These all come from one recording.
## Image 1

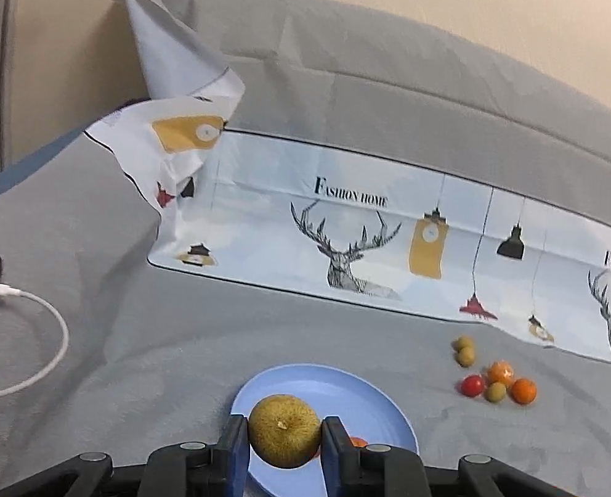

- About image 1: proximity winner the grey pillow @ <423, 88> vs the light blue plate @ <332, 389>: light blue plate
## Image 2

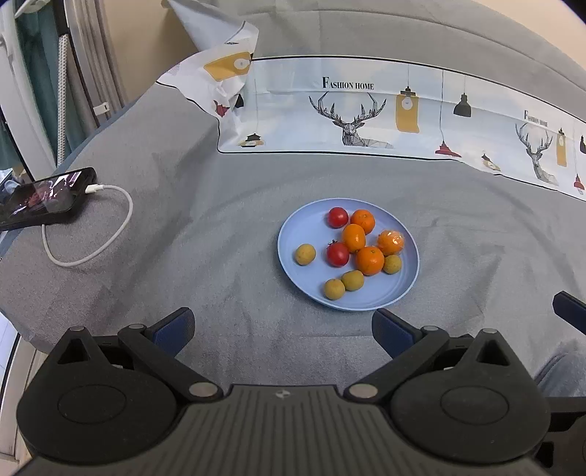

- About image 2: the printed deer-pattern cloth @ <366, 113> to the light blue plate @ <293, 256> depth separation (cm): 23.3
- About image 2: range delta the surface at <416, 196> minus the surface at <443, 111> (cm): -9.6
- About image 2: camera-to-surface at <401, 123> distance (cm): 59.3
